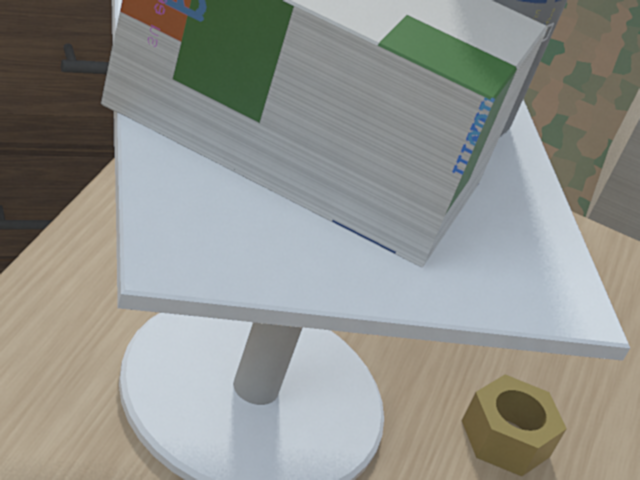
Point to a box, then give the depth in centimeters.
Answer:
(332, 99), 41.1 centimeters

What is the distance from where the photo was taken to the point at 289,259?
41.6 cm

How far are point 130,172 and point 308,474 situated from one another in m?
0.17

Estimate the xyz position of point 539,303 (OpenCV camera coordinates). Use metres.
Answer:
(0.074, 0.021, 0.433)

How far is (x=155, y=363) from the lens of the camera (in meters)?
0.56

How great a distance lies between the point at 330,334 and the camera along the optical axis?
1.994ft

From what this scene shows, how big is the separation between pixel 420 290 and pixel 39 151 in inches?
42.68

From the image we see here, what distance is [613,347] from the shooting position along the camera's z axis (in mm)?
429

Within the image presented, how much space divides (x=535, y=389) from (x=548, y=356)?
0.185ft

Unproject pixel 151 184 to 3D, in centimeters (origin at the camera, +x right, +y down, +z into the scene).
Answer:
(-5.6, -1.8, 42.6)

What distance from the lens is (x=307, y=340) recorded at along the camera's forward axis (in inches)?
23.63

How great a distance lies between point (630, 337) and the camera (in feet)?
2.24

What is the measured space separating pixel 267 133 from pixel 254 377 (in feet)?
0.51

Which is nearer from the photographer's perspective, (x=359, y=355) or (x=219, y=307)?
(x=219, y=307)

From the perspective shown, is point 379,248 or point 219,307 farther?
point 379,248

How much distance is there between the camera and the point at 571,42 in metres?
2.76

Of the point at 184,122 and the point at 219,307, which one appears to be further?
the point at 184,122

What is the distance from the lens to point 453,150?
402 mm
